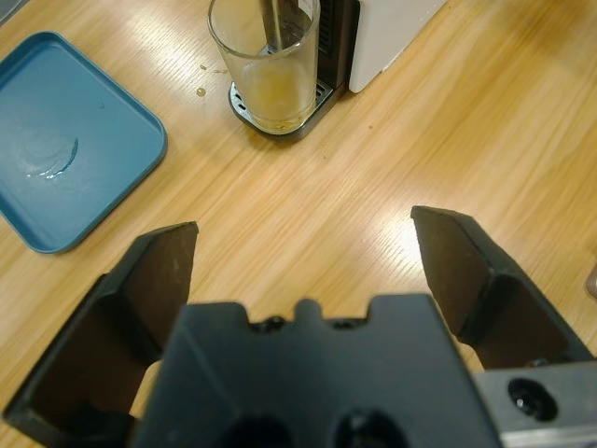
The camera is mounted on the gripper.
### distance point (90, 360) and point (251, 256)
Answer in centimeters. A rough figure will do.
19

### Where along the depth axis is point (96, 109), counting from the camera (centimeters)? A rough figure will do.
29

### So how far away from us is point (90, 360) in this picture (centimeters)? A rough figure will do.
7

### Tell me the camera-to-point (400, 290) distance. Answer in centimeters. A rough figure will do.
25

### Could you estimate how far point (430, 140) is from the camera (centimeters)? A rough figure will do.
27

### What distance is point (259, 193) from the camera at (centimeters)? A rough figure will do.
27

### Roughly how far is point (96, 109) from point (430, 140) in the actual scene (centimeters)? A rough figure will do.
35

